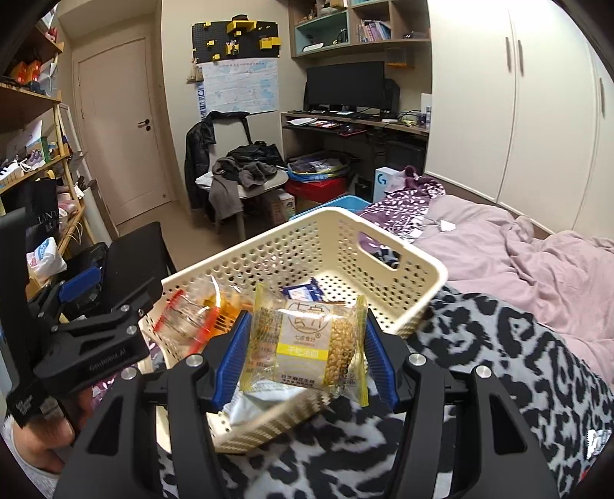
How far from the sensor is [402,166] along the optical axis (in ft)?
4.035

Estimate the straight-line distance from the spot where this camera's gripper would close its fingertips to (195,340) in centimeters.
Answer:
12.3

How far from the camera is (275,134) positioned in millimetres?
2029

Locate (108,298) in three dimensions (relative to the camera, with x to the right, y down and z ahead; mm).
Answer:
(-705, 158, 610)

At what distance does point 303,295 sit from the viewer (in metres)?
0.305

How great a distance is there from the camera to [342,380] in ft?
0.296

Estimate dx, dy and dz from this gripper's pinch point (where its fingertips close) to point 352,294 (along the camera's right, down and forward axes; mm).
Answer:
(65, 22, 201)

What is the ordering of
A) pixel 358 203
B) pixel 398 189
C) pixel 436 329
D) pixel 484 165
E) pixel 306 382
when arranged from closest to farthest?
pixel 306 382, pixel 436 329, pixel 484 165, pixel 398 189, pixel 358 203

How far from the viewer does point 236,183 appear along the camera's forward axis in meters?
1.288

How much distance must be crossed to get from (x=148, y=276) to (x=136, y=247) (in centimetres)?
25.7

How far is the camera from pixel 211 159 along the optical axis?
4.885 feet

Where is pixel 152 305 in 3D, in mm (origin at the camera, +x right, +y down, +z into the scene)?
(-111, 37, 141)

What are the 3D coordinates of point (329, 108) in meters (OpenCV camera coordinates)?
(0.207, -1.334, 1.869)

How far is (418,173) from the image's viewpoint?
1.178 m

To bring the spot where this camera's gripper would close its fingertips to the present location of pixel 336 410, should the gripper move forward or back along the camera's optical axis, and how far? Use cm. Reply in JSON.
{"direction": "forward", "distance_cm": 2.8}

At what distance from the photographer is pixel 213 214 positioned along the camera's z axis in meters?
1.720

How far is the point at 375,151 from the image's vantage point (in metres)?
1.518

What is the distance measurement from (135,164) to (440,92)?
2805 mm

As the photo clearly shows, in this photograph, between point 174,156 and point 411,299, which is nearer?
point 411,299

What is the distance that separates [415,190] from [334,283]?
976mm

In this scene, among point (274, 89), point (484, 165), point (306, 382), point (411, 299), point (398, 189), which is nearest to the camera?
point (306, 382)

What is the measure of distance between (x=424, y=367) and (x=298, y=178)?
5.458 ft

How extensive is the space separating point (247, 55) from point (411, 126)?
1.507 meters

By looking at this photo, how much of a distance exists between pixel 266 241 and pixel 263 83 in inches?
82.37

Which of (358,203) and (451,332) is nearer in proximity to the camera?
(451,332)

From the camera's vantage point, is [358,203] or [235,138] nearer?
[358,203]

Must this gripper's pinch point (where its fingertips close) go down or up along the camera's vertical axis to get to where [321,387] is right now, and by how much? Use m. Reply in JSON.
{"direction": "down", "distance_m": 0.020}
